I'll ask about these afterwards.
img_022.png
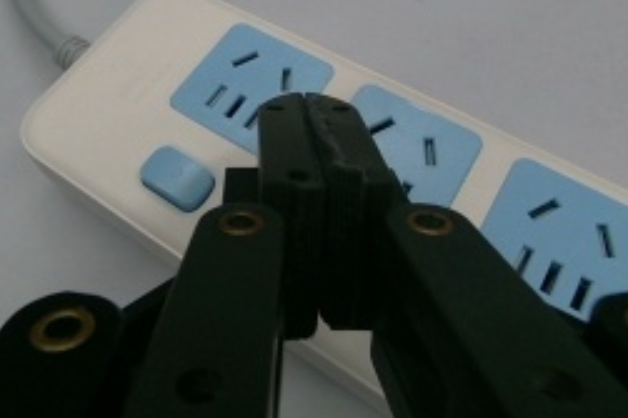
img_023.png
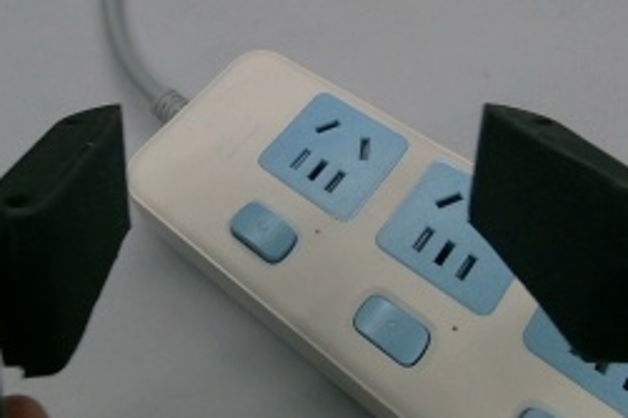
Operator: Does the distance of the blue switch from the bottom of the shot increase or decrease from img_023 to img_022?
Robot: Increase
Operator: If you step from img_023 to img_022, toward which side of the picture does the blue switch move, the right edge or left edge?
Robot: Left edge
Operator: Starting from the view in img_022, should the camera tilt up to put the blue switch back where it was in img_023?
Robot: Yes
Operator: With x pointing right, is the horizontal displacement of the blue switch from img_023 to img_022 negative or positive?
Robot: Negative
